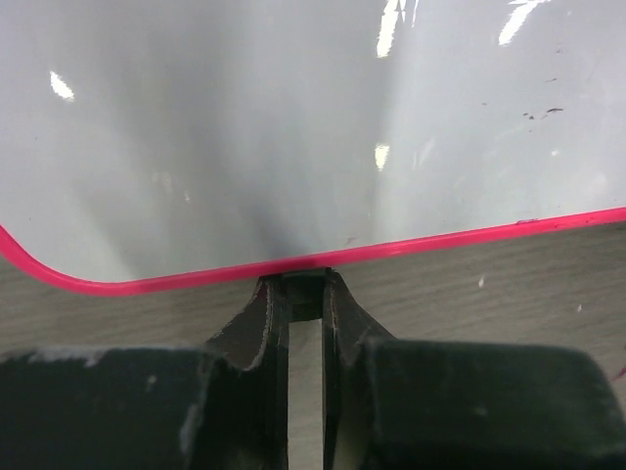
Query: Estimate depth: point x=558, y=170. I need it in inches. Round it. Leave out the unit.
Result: 5
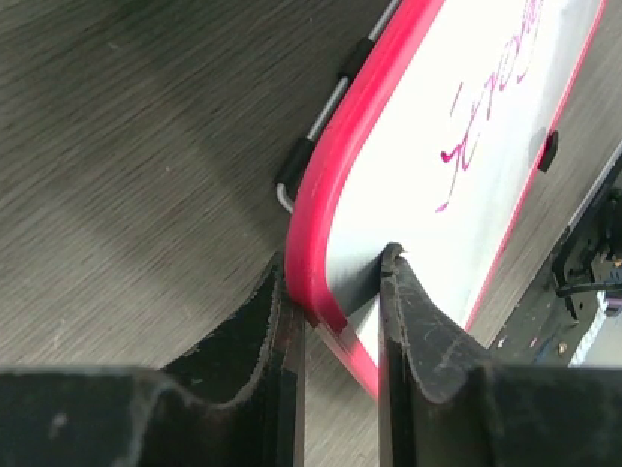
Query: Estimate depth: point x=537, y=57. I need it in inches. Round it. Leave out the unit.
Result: 9
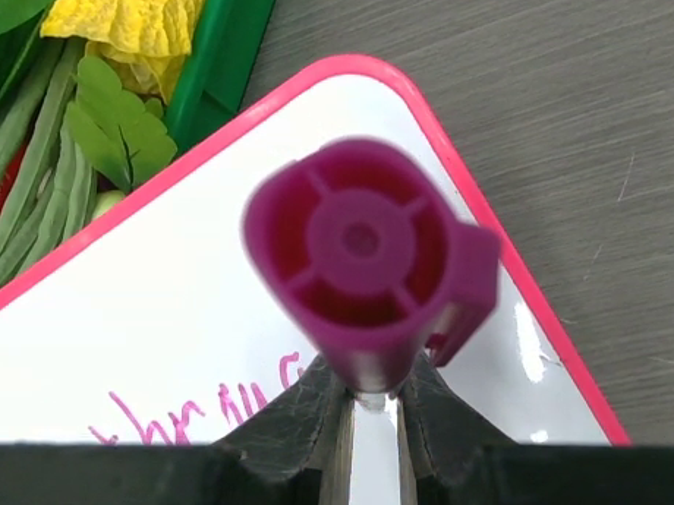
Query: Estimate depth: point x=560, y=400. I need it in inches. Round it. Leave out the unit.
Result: 7
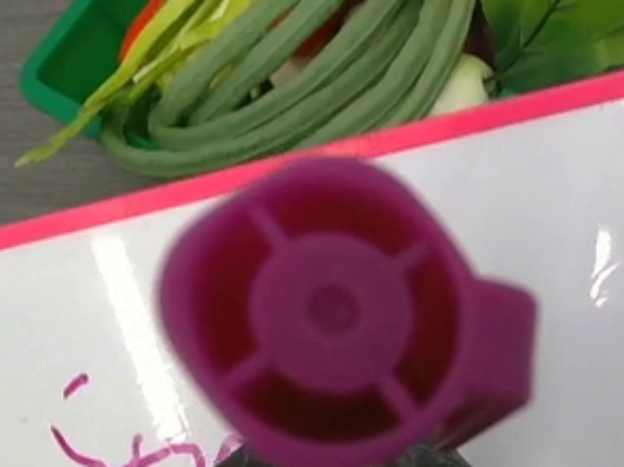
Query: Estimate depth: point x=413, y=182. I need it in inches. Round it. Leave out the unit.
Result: 8
